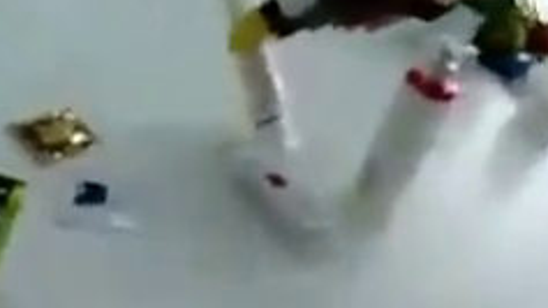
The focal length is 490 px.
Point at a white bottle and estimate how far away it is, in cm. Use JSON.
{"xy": [415, 119], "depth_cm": 37.8}
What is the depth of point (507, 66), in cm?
109.7
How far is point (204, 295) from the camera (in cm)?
30.2
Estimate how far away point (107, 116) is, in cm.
42.2
